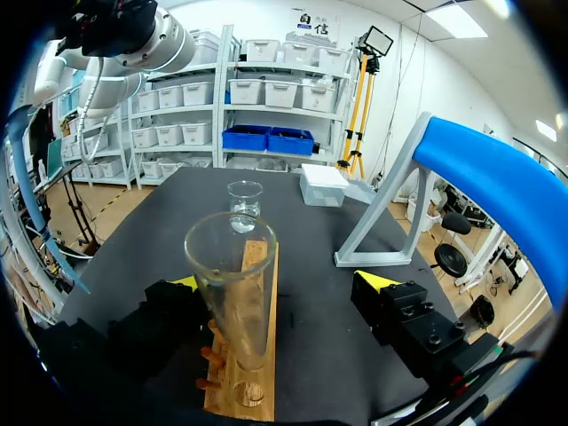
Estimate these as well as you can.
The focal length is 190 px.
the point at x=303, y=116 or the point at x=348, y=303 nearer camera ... The point at x=348, y=303.
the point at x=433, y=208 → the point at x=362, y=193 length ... 187cm.
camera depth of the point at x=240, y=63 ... 123cm.
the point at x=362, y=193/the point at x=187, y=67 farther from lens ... The point at x=187, y=67.
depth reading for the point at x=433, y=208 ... 167cm.
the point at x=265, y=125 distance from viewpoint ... 208cm.
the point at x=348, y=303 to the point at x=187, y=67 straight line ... 202cm.
